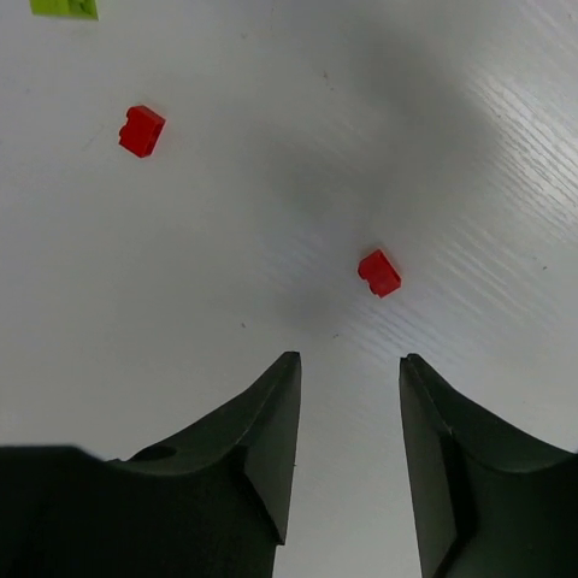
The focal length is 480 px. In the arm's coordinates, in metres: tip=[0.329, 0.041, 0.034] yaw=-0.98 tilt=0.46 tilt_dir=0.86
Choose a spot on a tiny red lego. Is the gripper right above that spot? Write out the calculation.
Tiny red lego: pixel (375, 270)
Where the gripper would land: (366, 295)
Gap right in the picture ≈ 0.003 m
Gap up in the picture ≈ 0.013 m
Picture right, in the arm's axes = (cos(yaw), sin(yaw)) = (cos(-0.98), sin(-0.98)) = (0.557, -0.830)
Picture up, in the arm's axes = (-sin(yaw), cos(yaw)) = (0.830, 0.557)
Move = gap right × picture right + gap up × picture up = 0.003 × (0.557, -0.830) + 0.013 × (0.830, 0.557) = (0.012, 0.005) m
New position = tip + move = (0.329, 0.041) + (0.012, 0.005) = (0.341, 0.046) m
Length of the move = √(0.012² + 0.005²) = 0.013 m
Lined up (within 0.02 m)? 0.013 < 0.02, so yes
